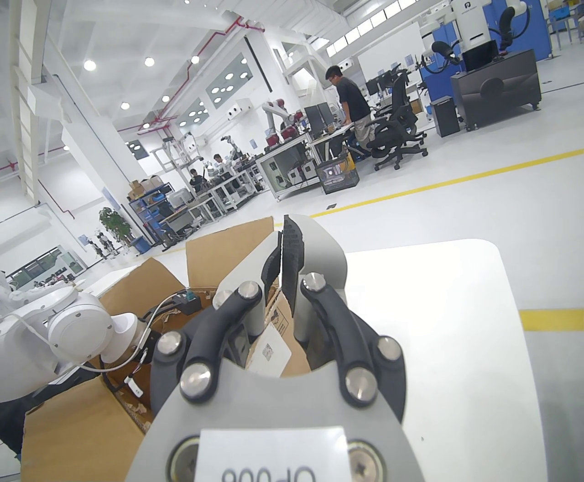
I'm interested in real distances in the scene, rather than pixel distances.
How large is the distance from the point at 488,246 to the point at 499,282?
3.86 inches

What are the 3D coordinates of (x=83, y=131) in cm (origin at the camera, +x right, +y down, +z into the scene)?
(-380.5, -197.4, 392.5)

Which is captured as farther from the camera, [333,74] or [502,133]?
[333,74]

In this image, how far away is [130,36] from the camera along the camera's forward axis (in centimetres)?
392.4

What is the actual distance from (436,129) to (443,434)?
365.4 cm

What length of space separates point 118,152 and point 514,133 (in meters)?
6.13

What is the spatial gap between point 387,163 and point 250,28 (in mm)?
4435

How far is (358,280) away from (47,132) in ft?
20.95

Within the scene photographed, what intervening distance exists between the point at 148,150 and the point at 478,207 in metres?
6.93

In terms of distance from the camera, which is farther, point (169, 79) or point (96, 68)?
point (169, 79)

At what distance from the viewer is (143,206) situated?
14.207 feet

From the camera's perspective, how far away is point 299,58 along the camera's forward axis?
542.7 cm

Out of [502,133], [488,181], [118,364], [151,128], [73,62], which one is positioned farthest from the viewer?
[151,128]

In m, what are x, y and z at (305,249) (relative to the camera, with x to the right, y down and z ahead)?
(0.009, 0.007, 0.098)

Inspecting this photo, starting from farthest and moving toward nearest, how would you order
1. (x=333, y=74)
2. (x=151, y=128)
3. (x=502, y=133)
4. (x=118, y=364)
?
(x=151, y=128) > (x=333, y=74) > (x=502, y=133) > (x=118, y=364)

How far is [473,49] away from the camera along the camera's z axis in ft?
7.35

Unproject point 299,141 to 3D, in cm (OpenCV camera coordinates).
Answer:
(21.9, -146.5, 340.2)

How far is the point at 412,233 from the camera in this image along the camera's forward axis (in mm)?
1522

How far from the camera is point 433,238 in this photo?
4.540ft

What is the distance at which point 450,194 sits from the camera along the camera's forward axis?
5.501ft

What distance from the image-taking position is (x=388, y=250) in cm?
54.5

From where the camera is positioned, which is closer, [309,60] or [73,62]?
[73,62]

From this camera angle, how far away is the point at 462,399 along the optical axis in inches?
9.58
